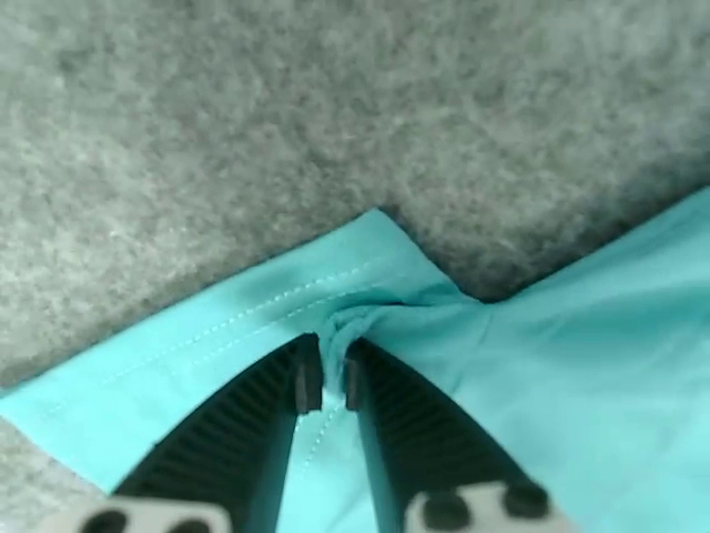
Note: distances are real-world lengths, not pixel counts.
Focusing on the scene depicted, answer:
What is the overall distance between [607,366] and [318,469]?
92mm

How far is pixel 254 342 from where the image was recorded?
0.433 ft

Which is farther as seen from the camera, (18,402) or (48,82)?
(18,402)

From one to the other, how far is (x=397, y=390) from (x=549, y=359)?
4.7 cm

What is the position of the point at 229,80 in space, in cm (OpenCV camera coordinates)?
(-2.4, -3.6, 9.8)

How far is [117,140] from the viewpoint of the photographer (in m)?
0.10

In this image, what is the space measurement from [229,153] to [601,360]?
10.6 centimetres

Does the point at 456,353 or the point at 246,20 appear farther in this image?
the point at 456,353

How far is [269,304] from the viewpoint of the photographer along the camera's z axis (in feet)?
0.41

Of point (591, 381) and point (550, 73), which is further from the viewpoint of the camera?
point (591, 381)

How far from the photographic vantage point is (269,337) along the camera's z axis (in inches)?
5.16

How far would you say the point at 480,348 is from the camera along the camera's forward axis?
0.426 ft

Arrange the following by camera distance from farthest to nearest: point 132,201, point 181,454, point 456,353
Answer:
point 456,353
point 132,201
point 181,454

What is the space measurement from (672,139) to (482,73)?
4.7 centimetres

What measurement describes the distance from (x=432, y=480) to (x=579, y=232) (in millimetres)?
71

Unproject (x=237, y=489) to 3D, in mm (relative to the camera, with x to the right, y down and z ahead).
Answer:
(-19, 36, 82)

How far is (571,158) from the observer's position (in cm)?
11.1

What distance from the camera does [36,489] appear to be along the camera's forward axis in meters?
0.16

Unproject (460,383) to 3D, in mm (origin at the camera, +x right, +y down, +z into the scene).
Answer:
(29, 31, 135)

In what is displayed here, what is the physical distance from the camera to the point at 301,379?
116mm

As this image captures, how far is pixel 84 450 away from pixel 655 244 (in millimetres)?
165

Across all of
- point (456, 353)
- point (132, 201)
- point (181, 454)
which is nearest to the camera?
point (181, 454)

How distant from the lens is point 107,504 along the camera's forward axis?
2.87 inches
